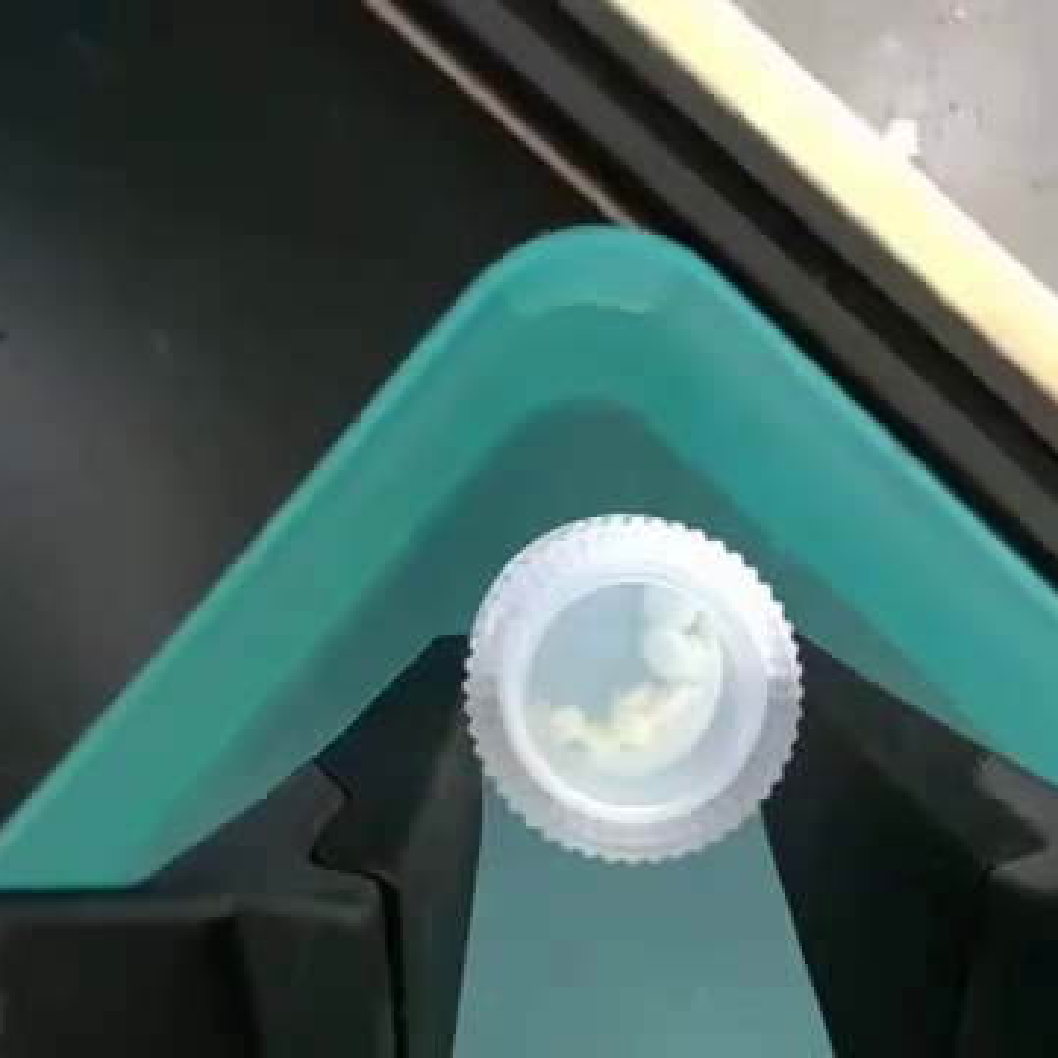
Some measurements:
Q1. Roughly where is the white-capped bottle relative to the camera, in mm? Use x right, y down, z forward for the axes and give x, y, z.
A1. [9, 16, 96]

